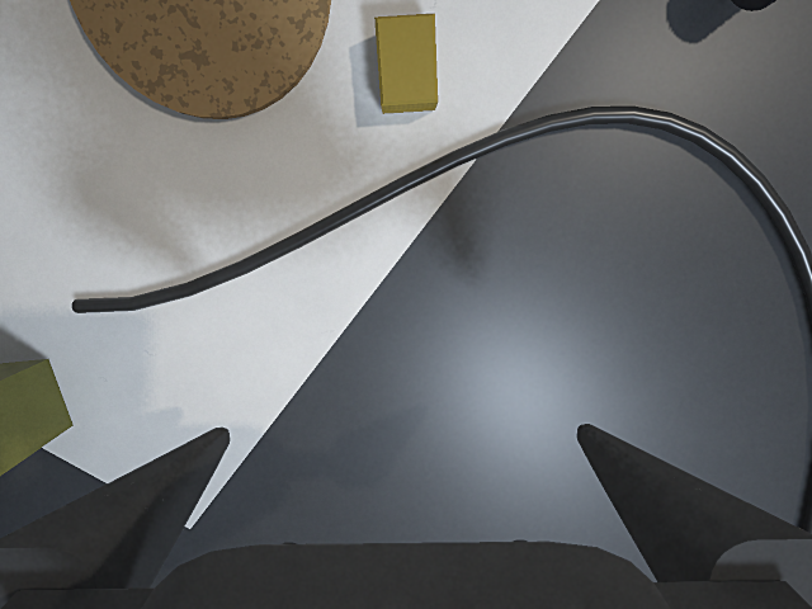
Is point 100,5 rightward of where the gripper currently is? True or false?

false

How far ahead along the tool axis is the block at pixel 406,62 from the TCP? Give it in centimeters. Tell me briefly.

Approx. 4.8 centimeters.

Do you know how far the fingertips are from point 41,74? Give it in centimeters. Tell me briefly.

Approximately 18.5 centimeters.

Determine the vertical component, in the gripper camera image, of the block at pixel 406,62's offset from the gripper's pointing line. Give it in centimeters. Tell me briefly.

Roughly 11.1 centimeters up.

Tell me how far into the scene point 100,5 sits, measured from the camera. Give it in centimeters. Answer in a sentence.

Point 100,5 sits about 13.4 centimeters away.

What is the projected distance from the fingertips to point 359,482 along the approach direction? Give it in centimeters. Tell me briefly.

6.1 centimeters in the pointing direction.

